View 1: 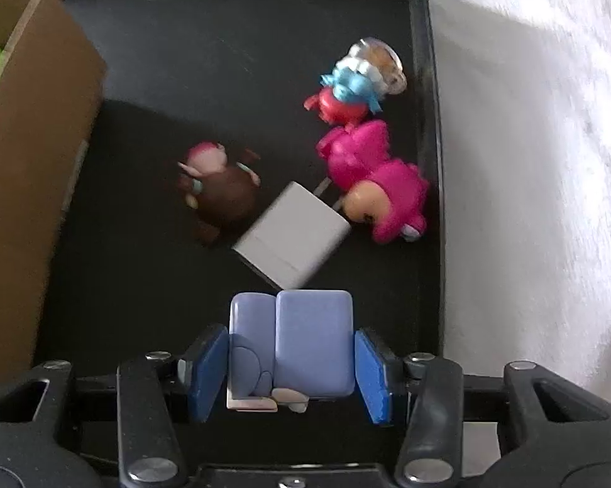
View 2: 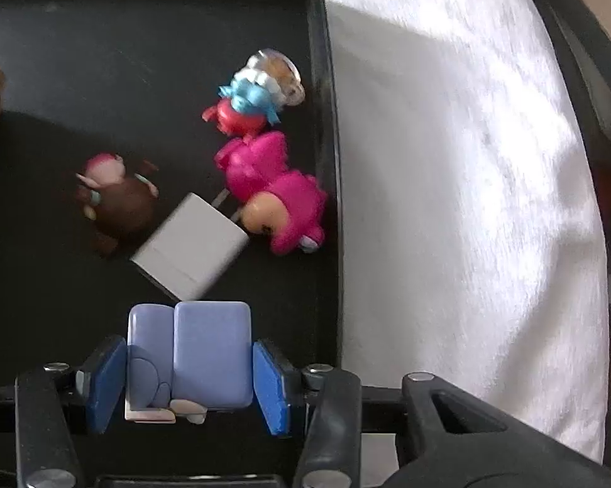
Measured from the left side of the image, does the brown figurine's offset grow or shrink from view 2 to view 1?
Grow.
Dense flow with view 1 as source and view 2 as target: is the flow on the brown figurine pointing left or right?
Left.
